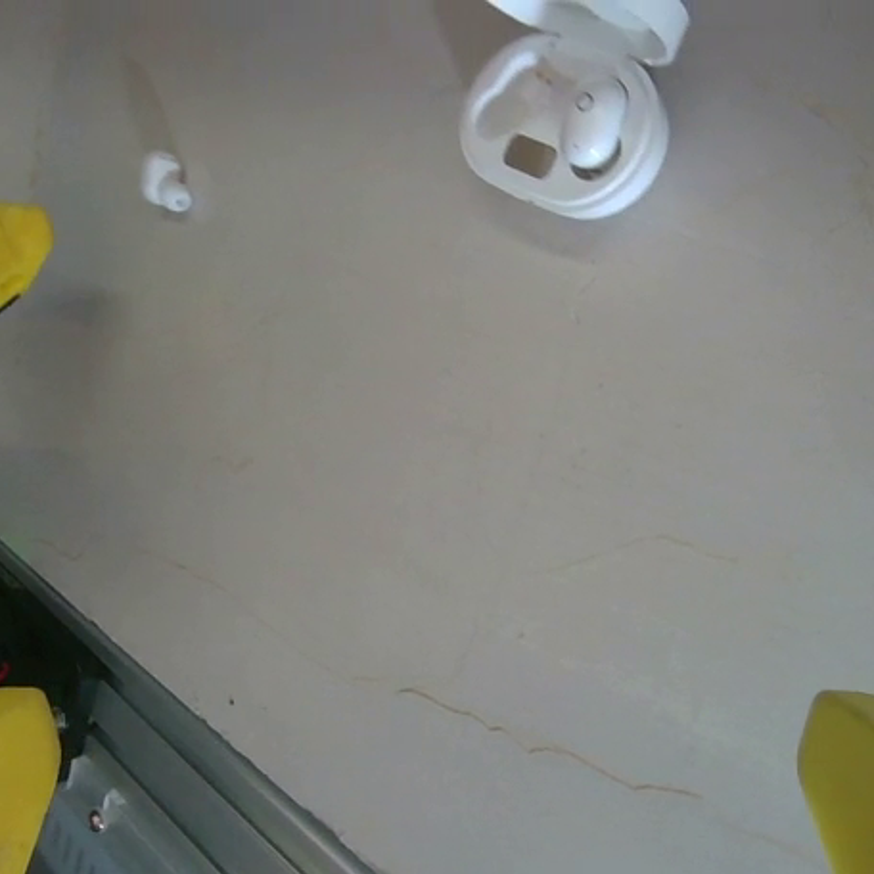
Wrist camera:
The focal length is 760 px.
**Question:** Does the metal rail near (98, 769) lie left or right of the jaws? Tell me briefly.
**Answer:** The answer is left.

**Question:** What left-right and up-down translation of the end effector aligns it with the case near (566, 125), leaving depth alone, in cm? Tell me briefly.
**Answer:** I'd say 3.4 cm to the right and 6.3 cm up.

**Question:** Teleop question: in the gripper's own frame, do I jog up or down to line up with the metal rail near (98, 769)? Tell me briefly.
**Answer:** Move down.

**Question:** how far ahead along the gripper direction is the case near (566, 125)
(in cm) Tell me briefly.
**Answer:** The case near (566, 125): 13.6 cm.

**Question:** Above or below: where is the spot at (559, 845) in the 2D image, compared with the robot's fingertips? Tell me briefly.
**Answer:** The spot at (559, 845) appears below the robot's fingertips in the 2D image.

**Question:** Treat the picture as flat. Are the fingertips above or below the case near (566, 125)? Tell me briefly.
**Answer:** In the picture, the fingertips are below the case near (566, 125).

